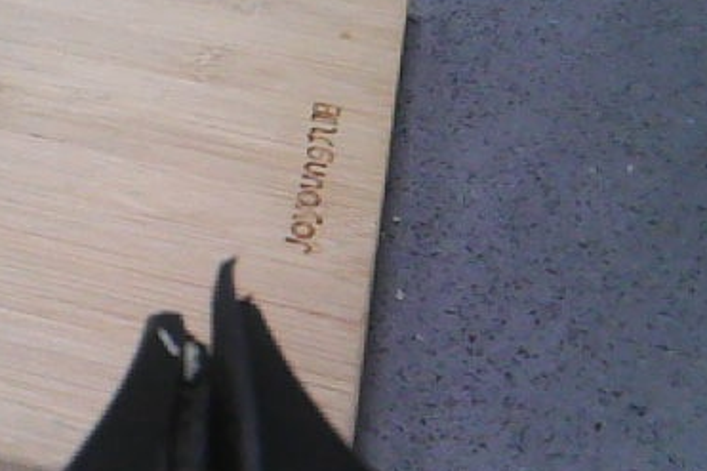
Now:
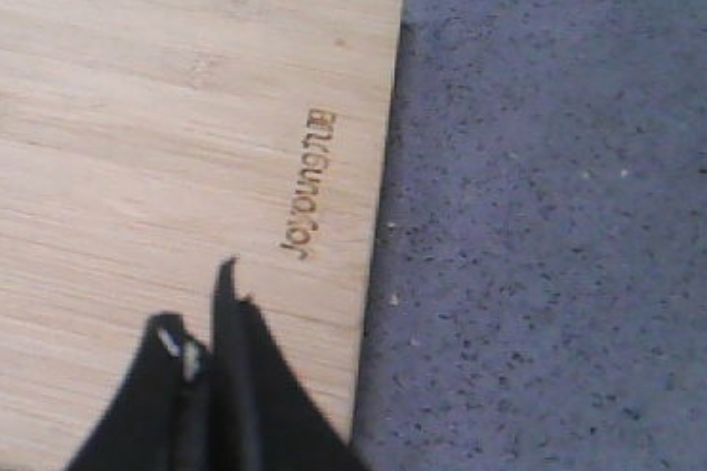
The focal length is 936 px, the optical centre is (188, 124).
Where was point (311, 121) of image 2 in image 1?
[316, 114]
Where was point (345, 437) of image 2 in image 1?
[349, 433]
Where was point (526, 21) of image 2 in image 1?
[533, 15]
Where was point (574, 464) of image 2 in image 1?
[579, 460]
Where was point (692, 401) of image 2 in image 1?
[698, 397]
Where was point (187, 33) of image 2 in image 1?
[192, 25]
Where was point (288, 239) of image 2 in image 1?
[293, 233]
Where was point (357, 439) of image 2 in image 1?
[361, 434]
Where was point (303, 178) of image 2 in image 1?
[308, 172]
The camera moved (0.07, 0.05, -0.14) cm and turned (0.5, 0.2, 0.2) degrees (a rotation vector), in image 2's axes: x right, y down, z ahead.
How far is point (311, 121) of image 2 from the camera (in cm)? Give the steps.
Match in image 1: (316, 114)
Lens distortion: small
With the camera's turn undone = (316, 114) rotated by (-0.5, -0.2, -0.2) degrees = (313, 122)
Parallax in x = 313 - 311 = 2 px, too small to triangulate
Depth by eye ~ 34.1 cm
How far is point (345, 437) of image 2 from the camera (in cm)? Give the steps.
Match in image 1: (349, 433)
Lens distortion: small
With the camera's turn undone = (349, 433) rotated by (-0.5, -0.2, -0.2) degrees = (347, 441)
Parallax in y = 441 - 437 = 4 px, too small to triangulate
Depth by eye ~ 25.5 cm
